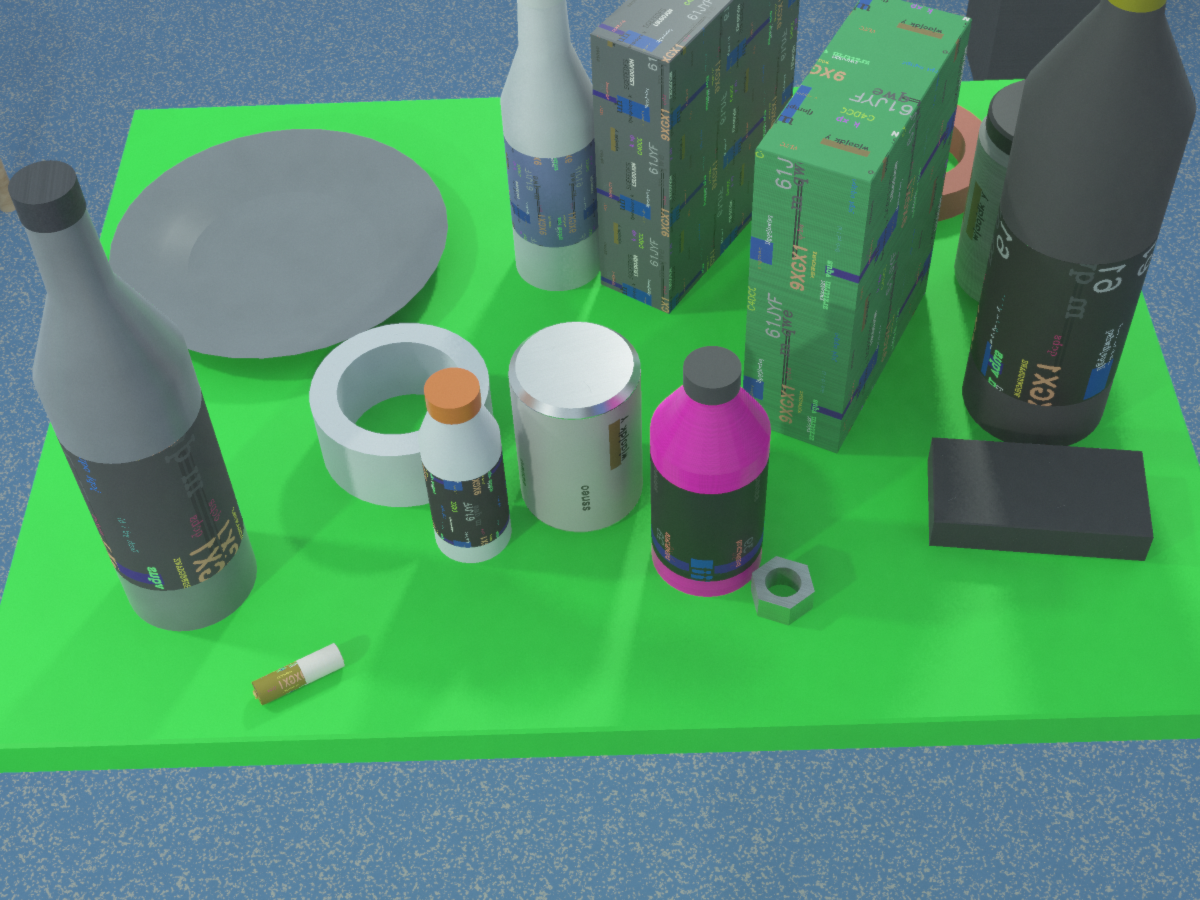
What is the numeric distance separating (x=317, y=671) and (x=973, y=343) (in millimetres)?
437

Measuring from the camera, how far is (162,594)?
0.902m

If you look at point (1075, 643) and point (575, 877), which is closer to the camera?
point (1075, 643)

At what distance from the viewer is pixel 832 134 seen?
86.0 centimetres

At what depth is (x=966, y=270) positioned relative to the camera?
1.068m

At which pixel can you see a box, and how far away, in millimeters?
[849, 214], 856 millimeters

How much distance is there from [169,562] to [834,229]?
0.401 m

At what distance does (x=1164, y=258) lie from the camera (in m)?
2.320

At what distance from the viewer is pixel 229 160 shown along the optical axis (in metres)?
1.174

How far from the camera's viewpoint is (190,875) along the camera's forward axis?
1751 mm

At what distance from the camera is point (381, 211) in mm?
1147

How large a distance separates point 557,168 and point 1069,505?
1.223ft

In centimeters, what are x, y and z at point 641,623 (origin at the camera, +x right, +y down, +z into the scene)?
(2.4, 9.9, 92.3)

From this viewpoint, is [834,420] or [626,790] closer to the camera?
[834,420]

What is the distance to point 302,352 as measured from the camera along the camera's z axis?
1.040 m

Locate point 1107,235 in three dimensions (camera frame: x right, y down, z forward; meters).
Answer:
(0.270, -0.114, 0.863)

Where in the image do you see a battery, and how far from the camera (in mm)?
(297, 674), 893 mm

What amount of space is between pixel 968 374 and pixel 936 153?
0.140 meters

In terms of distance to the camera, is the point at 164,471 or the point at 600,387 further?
the point at 600,387
